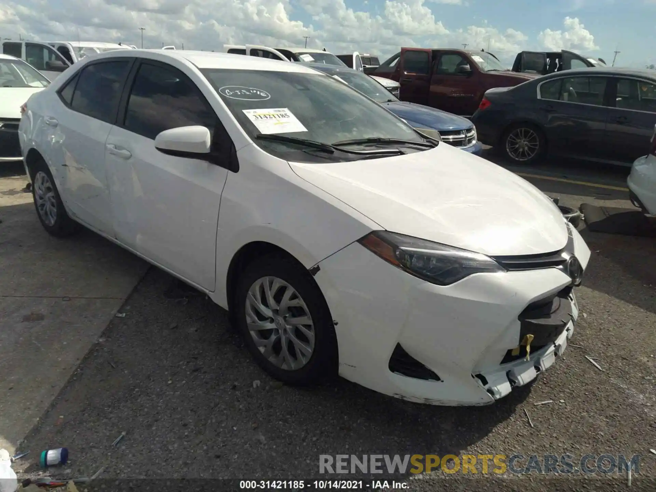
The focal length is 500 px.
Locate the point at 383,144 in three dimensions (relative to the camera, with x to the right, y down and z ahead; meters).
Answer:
(0.35, -0.64, 3.16)

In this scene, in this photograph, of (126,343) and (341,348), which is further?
(126,343)

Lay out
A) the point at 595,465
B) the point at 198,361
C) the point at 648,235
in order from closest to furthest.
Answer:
the point at 595,465 < the point at 198,361 < the point at 648,235

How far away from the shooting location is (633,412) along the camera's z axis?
2.65m

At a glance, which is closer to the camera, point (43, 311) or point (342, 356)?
point (342, 356)

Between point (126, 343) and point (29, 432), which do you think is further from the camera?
point (126, 343)

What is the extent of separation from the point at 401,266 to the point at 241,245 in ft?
3.02

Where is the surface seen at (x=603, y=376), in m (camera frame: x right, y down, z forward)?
(1.61, 0.76, 2.93)

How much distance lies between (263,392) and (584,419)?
167 cm

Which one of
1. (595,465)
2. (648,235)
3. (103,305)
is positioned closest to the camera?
(595,465)

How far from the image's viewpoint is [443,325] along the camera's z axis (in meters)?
2.10

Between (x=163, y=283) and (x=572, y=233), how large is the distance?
289cm

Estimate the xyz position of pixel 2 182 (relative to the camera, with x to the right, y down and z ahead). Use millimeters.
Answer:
(-4316, -836, 6648)

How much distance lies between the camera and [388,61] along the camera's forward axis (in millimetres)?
13695

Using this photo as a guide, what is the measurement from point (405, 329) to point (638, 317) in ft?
8.03

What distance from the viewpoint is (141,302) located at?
3.61 m

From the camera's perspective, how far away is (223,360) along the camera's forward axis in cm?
295

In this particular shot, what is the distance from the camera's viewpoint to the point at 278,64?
12.0 feet

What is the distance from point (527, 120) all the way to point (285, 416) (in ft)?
24.0

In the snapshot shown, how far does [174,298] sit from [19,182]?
441cm

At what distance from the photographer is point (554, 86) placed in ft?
26.8

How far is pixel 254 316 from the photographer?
2.74 meters

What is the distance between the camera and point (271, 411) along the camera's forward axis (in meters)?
2.55
